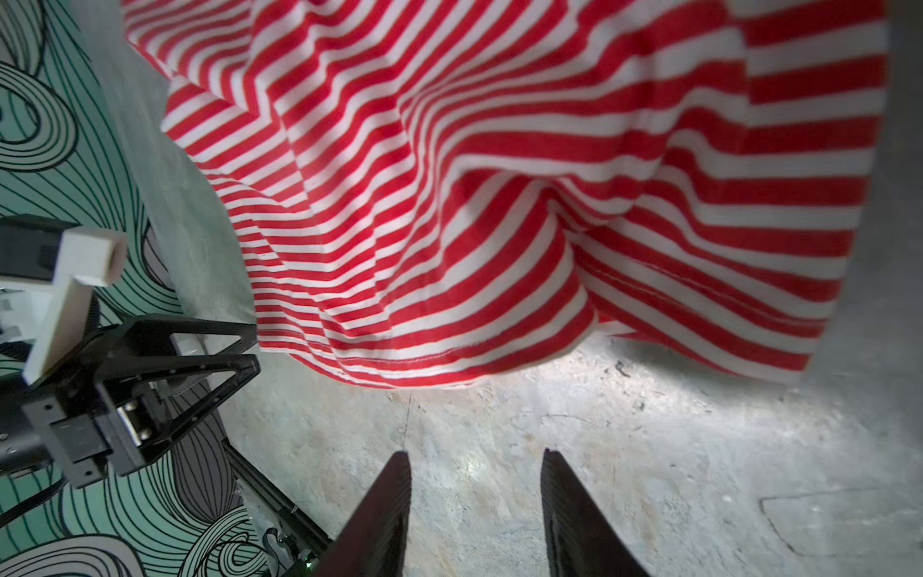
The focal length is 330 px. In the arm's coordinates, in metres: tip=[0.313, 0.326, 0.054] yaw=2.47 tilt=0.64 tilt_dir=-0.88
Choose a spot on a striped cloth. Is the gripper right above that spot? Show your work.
Striped cloth: pixel (373, 133)
Spot straight below the gripper: (538, 382)
Offset right in the image ≈ -0.072 m
Offset up in the image ≈ 0.089 m
Image right, in the arm's axes = (cos(yaw), sin(yaw)) = (cos(2.47), sin(2.47)) = (-0.783, 0.622)
Image up, in the arm's axes = (-sin(yaw), cos(yaw)) = (-0.622, -0.783)
Move = offset right * image right + offset up * image up = -0.072 * (-0.783, 0.622) + 0.089 * (-0.622, -0.783) = (0.001, -0.114) m
Goal = tip + move = (0.313, 0.326) + (0.001, -0.114) = (0.314, 0.212) m
Distance to move = sqrt(0.001^2 + (-0.114)^2) = 0.114 m
Lined up (within 0.02 m)? 0.114 >= 0.02, so no
